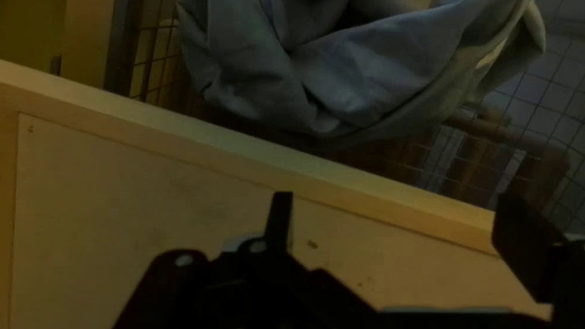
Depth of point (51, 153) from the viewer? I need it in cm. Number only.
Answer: 26.5
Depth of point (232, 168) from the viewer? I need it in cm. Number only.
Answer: 25.8
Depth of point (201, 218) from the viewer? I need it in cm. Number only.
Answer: 27.5
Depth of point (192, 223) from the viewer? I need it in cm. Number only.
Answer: 27.7
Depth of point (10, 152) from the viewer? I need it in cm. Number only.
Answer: 26.7
